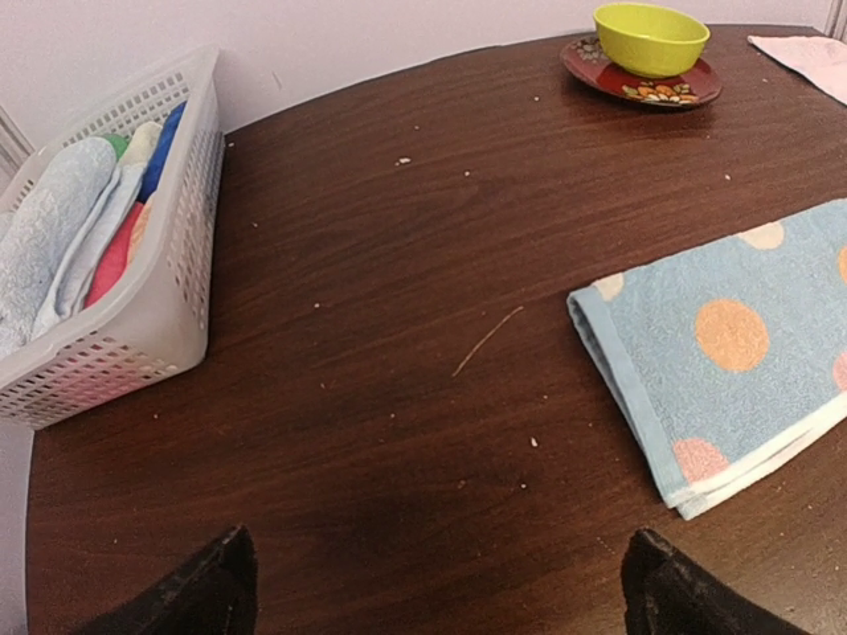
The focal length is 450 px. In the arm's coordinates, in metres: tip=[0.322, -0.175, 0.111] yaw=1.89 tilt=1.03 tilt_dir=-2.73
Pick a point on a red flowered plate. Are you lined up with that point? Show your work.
Red flowered plate: pixel (692, 89)
Spot straight below the gripper: (473, 578)
Gap right in the image ~ 0.227 m
Gap up in the image ~ 0.365 m
Image right, in the arm's axes = (cos(yaw), sin(yaw)) = (cos(1.89), sin(1.89)) = (-0.314, 0.949)
Image up, in the arm's axes = (-sin(yaw), cos(yaw)) = (-0.949, -0.314)
Move = gap right * image right + gap up * image up = 0.227 * (-0.314, 0.949) + 0.365 * (-0.949, -0.314) = (-0.418, 0.101) m
Goal = tip + move = (0.322, -0.175) + (-0.418, 0.101) = (-0.096, -0.074) m
Distance to move = sqrt((-0.418)**2 + 0.101**2) = 0.430 m
Lined up (within 0.02 m)? 0.430 >= 0.02, so no
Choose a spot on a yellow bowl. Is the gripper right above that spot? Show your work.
Yellow bowl: pixel (654, 40)
Spot straight below the gripper: (473, 578)
Gap right in the image ~ 0.176 m
Gap up in the image ~ 0.356 m
Image right, in the arm's axes = (cos(yaw), sin(yaw)) = (cos(1.89), sin(1.89)) = (-0.314, 0.949)
Image up, in the arm's axes = (-sin(yaw), cos(yaw)) = (-0.949, -0.314)
Move = gap right * image right + gap up * image up = 0.176 * (-0.314, 0.949) + 0.356 * (-0.949, -0.314) = (-0.393, 0.055) m
Goal = tip + move = (0.322, -0.175) + (-0.393, 0.055) = (-0.071, -0.120) m
Distance to move = sqrt((-0.393)**2 + 0.055**2) = 0.397 m
Lined up (within 0.02 m)? 0.397 >= 0.02, so no
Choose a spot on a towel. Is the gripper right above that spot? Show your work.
Towel: pixel (716, 343)
Spot straight below the gripper: (473, 578)
Gap right in the image ~ 0.132 m
Gap up in the image ~ 0.101 m
Image right, in the arm's axes = (cos(yaw), sin(yaw)) = (cos(1.89), sin(1.89)) = (-0.314, 0.949)
Image up, in the arm's axes = (-sin(yaw), cos(yaw)) = (-0.949, -0.314)
Move = gap right * image right + gap up * image up = 0.132 * (-0.314, 0.949) + 0.101 * (-0.949, -0.314) = (-0.137, 0.094) m
Goal = tip + move = (0.322, -0.175) + (-0.137, 0.094) = (0.185, -0.081) m
Distance to move = sqrt((-0.137)**2 + 0.094**2) = 0.166 m
Lined up (within 0.02 m)? 0.166 >= 0.02, so no
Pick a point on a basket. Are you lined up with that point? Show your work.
Basket: pixel (142, 336)
Spot straight below the gripper: (473, 578)
Gap right in the image ~ -0.163 m
Gap up in the image ~ 0.099 m
Image right, in the arm's axes = (cos(yaw), sin(yaw)) = (cos(1.89), sin(1.89)) = (-0.314, 0.949)
Image up, in the arm's axes = (-sin(yaw), cos(yaw)) = (-0.949, -0.314)
Move = gap right * image right + gap up * image up = -0.163 * (-0.314, 0.949) + 0.099 * (-0.949, -0.314) = (-0.043, -0.186) m
Goal = tip + move = (0.322, -0.175) + (-0.043, -0.186) = (0.279, -0.361) m
Distance to move = sqrt((-0.043)**2 + (-0.186)**2) = 0.191 m
Lined up (within 0.02 m)? 0.191 >= 0.02, so no
